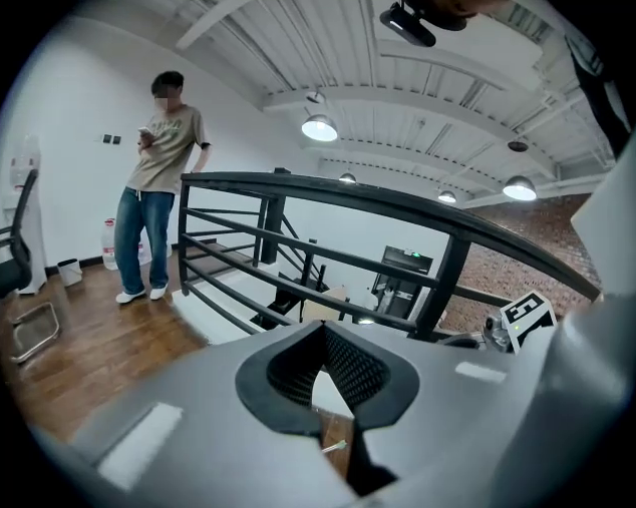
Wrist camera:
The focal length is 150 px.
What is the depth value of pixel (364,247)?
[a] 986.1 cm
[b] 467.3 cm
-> [b] 467.3 cm
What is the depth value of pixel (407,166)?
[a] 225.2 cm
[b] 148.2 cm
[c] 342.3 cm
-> [c] 342.3 cm
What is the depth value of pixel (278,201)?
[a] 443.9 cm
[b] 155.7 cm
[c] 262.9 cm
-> [b] 155.7 cm
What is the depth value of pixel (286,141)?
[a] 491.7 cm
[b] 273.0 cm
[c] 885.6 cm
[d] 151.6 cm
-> [b] 273.0 cm
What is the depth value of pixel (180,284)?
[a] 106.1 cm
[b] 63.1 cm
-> [a] 106.1 cm
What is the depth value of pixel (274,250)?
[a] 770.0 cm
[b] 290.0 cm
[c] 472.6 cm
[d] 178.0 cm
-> [d] 178.0 cm
